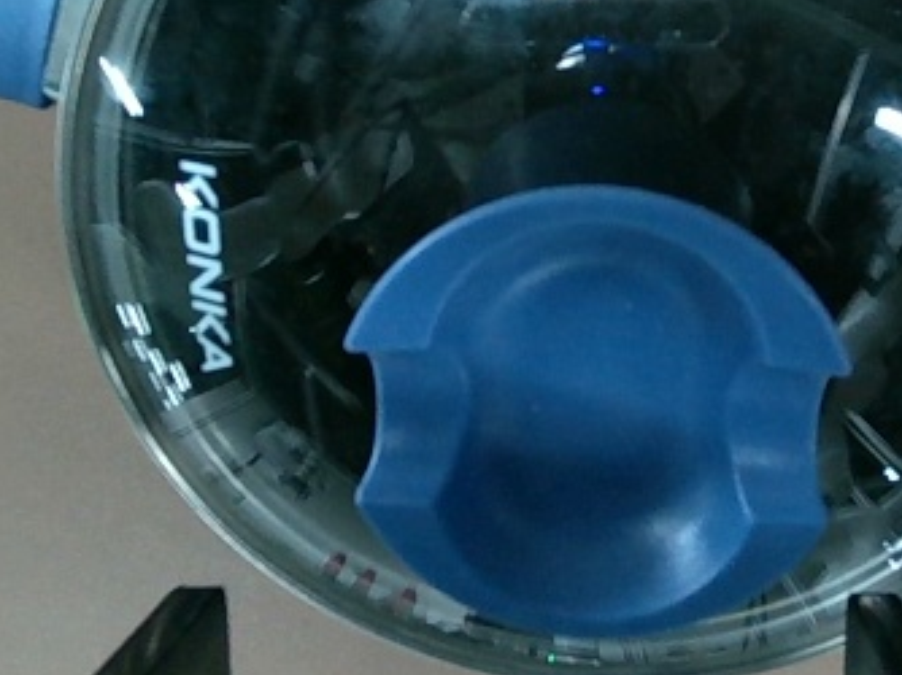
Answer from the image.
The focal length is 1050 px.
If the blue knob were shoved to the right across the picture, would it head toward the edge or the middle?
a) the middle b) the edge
b) the edge
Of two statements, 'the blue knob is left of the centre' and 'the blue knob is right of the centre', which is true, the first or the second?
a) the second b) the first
a) the second
